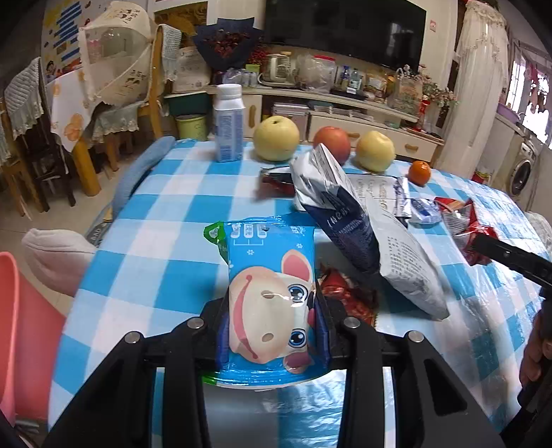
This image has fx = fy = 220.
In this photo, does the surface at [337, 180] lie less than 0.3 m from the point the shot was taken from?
Yes.
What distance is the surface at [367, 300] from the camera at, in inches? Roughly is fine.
7 in.
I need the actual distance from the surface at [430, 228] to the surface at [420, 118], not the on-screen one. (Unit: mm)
1511 mm.
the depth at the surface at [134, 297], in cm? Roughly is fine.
17 cm.
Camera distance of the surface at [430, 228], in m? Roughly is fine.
0.28 m.
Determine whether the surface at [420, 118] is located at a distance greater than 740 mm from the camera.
Yes.
